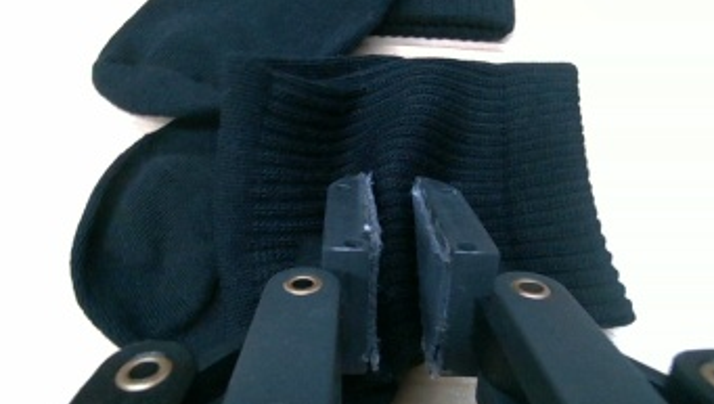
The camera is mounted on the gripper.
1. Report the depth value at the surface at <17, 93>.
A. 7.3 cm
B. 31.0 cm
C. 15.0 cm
C
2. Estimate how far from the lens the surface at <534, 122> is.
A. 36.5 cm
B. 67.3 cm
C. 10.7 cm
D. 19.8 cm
C
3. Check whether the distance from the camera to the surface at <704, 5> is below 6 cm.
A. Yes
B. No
B
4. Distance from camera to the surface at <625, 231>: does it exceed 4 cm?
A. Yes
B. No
A
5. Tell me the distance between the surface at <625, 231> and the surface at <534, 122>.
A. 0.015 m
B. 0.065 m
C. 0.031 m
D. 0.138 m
C
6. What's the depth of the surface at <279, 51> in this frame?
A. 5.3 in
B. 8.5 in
A
